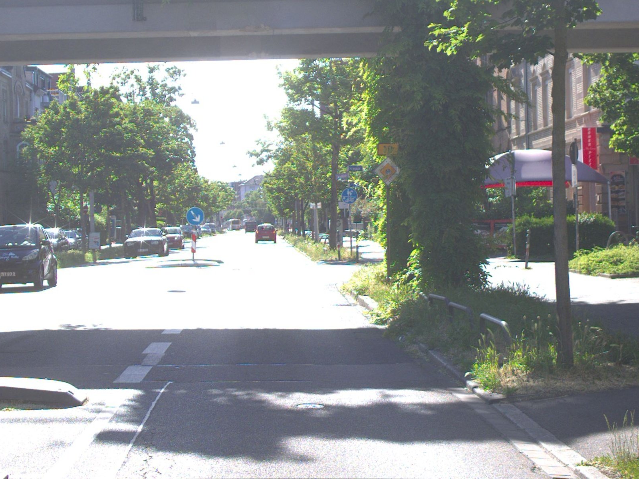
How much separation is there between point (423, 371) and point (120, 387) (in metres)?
3.19

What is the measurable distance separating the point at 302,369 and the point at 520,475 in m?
6.23

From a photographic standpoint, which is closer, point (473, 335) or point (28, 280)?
point (473, 335)

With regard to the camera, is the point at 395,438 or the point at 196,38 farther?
the point at 196,38

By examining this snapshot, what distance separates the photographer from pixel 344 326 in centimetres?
2023

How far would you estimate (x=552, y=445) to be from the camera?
929cm

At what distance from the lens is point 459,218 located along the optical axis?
21.5 m

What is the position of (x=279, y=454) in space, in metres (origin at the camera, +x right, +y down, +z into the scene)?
(-0.26, 1.40, 9.00)

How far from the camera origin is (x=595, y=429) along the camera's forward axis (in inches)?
381

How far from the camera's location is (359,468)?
8.48 metres

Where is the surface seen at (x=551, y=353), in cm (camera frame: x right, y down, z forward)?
(220, 108, 1301)

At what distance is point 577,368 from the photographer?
38.3 feet

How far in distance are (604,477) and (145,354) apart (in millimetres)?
8817

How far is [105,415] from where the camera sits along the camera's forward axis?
35.8ft

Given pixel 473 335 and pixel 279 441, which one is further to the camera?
pixel 473 335

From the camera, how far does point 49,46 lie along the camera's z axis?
84.8ft

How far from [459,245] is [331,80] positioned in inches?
1249

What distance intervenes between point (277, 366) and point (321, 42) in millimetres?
12542

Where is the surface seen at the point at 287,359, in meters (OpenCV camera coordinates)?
(-0.37, 1.36, 15.55)

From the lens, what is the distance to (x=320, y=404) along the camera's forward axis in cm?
1150

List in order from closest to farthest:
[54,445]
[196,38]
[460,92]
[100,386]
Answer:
[54,445]
[100,386]
[460,92]
[196,38]

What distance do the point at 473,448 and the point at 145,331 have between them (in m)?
10.7

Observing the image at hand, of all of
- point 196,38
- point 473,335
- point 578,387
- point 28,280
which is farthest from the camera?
point 28,280
